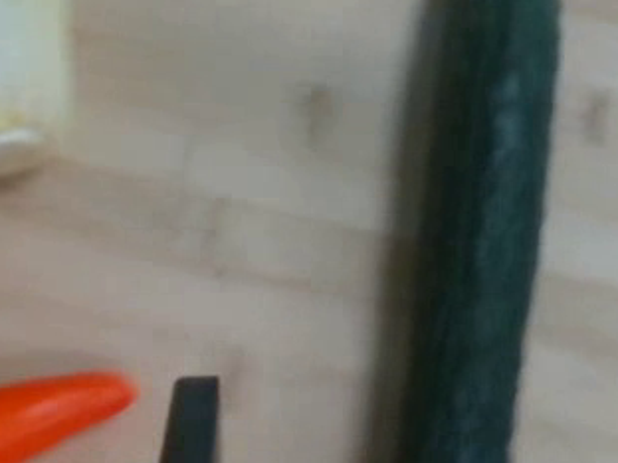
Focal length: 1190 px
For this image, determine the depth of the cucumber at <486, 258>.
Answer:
That's 36.0 cm.
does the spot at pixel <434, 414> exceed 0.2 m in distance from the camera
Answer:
yes
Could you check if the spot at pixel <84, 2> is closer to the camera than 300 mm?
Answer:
no
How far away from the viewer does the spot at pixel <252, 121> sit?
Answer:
40.3 cm from the camera.
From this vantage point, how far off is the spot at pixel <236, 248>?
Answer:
I'd estimate 39.2 cm.
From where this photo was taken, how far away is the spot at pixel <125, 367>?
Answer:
The depth is 38.0 cm.
